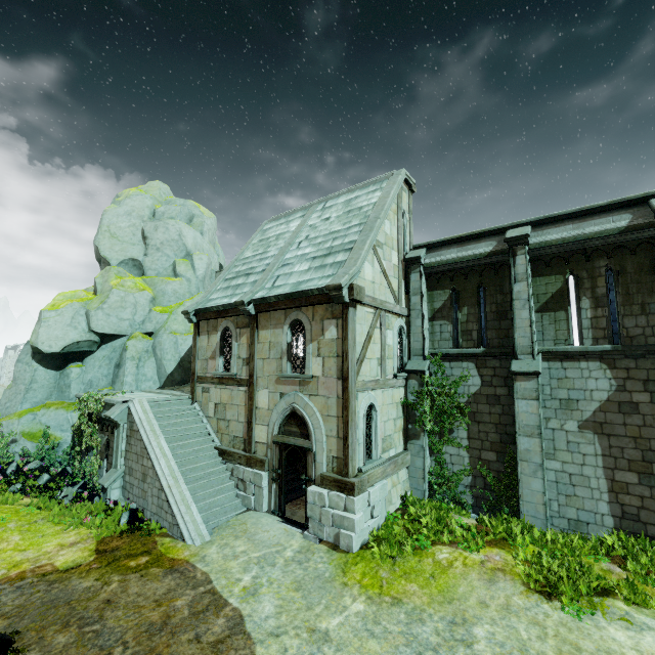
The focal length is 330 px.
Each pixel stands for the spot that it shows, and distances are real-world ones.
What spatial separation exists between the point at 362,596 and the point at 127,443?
9858 mm

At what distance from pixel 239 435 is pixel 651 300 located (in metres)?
14.0

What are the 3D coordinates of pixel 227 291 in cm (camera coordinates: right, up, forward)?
(-447, 163, 1468)

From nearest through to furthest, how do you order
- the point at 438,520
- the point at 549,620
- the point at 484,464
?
the point at 549,620
the point at 438,520
the point at 484,464

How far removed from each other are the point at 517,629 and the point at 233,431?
32.7ft

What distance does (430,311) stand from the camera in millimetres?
13391

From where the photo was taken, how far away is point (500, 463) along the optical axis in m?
11.1

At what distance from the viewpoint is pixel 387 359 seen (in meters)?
12.0

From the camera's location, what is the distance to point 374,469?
10.3 m

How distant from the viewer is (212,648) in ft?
19.9

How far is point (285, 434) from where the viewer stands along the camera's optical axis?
11242 mm

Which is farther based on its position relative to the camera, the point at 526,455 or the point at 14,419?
the point at 14,419

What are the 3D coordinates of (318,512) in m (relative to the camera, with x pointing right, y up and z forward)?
(-0.25, -5.40, 9.58)

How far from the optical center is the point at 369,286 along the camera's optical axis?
37.3 feet

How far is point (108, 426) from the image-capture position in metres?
14.0

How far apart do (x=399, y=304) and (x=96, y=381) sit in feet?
57.2

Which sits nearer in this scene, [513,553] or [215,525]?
[513,553]

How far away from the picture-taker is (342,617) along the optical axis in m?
6.82

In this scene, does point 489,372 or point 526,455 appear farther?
point 489,372

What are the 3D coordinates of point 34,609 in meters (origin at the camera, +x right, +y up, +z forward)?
(-6.29, -6.05, 7.02)

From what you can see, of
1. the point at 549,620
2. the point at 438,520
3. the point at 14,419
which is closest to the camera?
the point at 549,620

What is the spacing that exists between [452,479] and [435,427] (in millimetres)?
1846

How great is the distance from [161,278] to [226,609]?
19.1 metres
